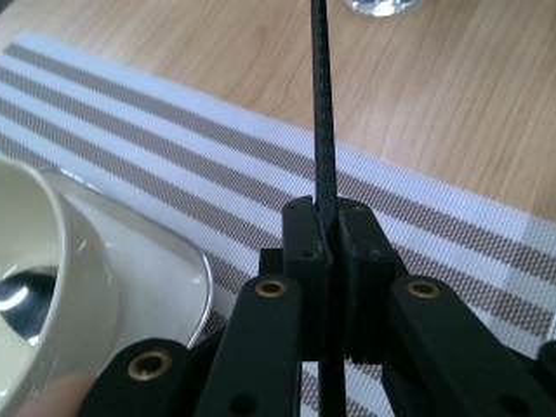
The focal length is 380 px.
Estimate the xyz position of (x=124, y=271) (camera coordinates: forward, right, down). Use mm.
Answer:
(197, -80, 33)

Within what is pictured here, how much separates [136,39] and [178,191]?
14.0 cm

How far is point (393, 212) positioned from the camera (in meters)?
0.18

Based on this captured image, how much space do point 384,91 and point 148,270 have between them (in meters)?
0.16

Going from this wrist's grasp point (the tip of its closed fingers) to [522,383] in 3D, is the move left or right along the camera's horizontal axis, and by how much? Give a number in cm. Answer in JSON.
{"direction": "right", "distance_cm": 1.9}

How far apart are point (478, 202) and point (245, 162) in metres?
0.12

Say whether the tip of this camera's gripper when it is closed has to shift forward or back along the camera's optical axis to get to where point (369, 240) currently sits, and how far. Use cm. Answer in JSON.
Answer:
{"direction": "back", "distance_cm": 2.9}

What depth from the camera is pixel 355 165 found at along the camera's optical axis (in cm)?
19.2

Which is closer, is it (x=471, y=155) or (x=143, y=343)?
(x=143, y=343)

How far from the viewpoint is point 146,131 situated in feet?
0.77

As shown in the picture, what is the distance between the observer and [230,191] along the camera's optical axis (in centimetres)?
20.3

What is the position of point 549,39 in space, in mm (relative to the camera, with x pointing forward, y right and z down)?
(194, 145, -90)

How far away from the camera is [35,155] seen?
0.825 feet

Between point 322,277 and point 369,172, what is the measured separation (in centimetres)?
12.1

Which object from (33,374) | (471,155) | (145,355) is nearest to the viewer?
(145,355)

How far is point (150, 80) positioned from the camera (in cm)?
25.4

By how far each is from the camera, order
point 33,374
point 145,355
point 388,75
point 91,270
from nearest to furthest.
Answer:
point 145,355
point 33,374
point 91,270
point 388,75

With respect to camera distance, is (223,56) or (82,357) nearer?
(82,357)

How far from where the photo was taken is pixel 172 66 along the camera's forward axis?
10.02 inches

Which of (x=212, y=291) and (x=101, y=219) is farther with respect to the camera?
(x=101, y=219)

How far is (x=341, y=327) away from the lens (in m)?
0.08

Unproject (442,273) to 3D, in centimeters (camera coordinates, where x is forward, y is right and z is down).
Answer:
(16.0, 7.1, 2.8)

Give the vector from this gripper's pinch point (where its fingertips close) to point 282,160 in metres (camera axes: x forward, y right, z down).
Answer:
(0.091, -0.011, -0.032)

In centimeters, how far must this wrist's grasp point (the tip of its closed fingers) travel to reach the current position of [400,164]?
9.2

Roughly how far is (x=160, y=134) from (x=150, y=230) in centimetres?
6.3

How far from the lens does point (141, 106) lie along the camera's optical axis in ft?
0.81

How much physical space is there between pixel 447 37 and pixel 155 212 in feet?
0.63
